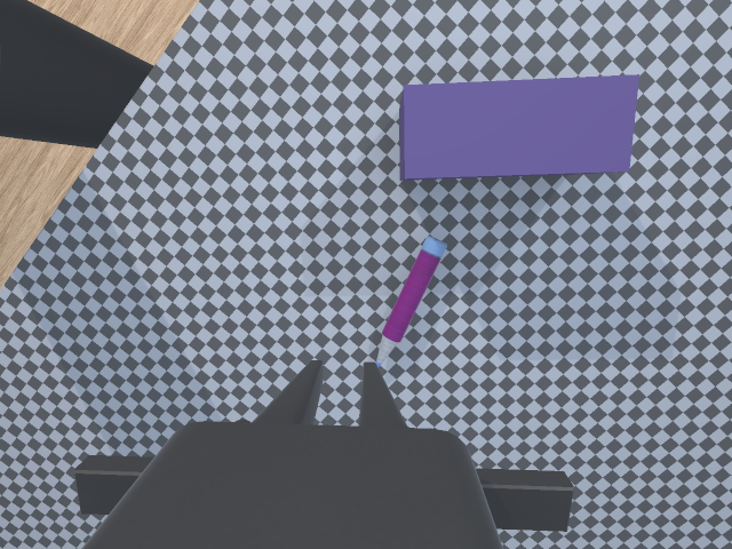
| camera range to the marker seen at (411, 295) (cm) | 24.0 |
| range delta pixel (559, 26) minus the block seen at (517, 127) (cm) | 4.4 |
| pixel (662, 151) camera depth (cm) | 22.9 |
| pixel (55, 177) depth value (cm) | 95.0 |
| camera depth of pixel (716, 498) (cm) | 27.5 |
| measured distance the marker seen at (411, 295) to pixel (222, 360) (cm) | 13.4 |
| camera-to-pixel (539, 456) distance (cm) | 27.4 |
| distance camera to pixel (9, 293) (cm) | 26.6 |
